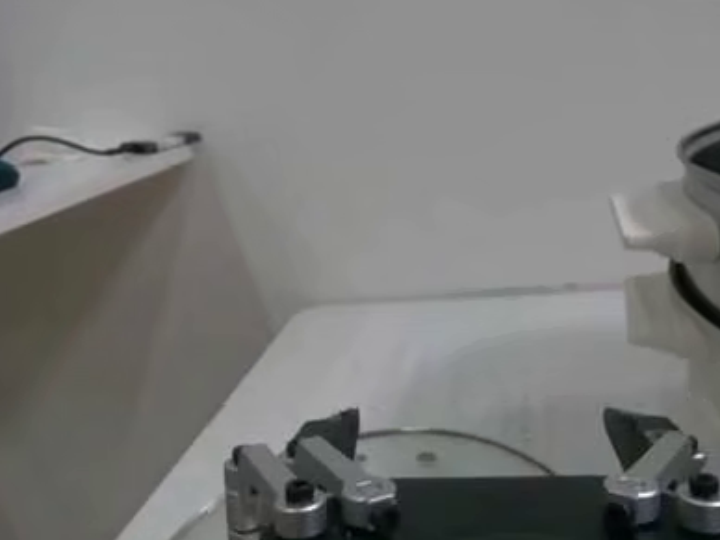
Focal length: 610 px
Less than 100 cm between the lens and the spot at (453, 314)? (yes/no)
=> yes
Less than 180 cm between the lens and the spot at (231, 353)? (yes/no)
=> yes
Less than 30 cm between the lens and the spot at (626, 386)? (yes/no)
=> no
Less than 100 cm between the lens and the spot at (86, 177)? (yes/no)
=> yes
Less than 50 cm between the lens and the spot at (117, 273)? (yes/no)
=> no
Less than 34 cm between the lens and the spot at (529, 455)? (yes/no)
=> no
